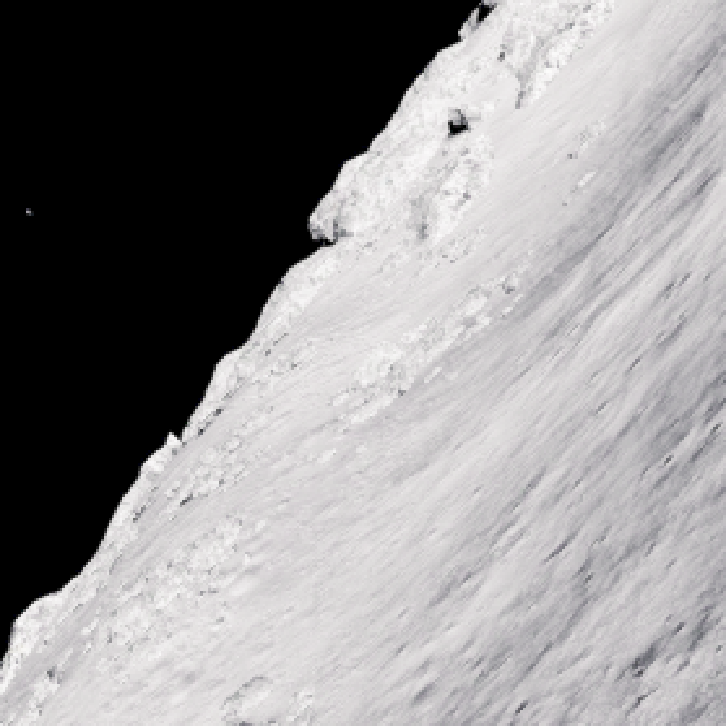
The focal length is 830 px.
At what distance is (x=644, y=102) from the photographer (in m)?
47.0

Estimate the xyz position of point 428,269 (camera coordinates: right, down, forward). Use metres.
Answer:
(3.26, -5.19, 50.54)

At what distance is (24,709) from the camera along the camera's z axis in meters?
33.7

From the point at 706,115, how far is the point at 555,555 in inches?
876

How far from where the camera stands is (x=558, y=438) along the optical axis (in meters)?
21.1

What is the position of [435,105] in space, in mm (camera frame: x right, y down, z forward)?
(5619, -22729, 80182)

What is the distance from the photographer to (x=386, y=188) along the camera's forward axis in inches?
2889

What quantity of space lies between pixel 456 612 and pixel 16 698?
2858 centimetres

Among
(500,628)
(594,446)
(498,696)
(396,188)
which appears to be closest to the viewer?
(498,696)

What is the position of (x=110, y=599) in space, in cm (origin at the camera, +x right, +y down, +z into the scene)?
(-1175, 1106, 3649)

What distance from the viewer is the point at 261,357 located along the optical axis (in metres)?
62.5

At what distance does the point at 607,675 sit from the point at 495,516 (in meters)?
8.26

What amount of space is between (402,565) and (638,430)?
24.4 ft

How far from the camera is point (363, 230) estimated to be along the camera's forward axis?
72.5m

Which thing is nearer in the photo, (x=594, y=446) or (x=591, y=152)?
(x=594, y=446)

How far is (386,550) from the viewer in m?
23.8

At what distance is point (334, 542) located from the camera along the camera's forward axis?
2650 centimetres

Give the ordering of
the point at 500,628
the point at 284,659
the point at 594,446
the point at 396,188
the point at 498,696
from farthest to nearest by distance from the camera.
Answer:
1. the point at 396,188
2. the point at 284,659
3. the point at 594,446
4. the point at 500,628
5. the point at 498,696

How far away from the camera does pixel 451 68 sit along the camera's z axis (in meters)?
82.4

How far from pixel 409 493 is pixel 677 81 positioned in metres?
27.5

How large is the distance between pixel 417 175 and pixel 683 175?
143ft

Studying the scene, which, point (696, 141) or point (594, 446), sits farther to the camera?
point (696, 141)

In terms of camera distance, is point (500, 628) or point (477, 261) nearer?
point (500, 628)
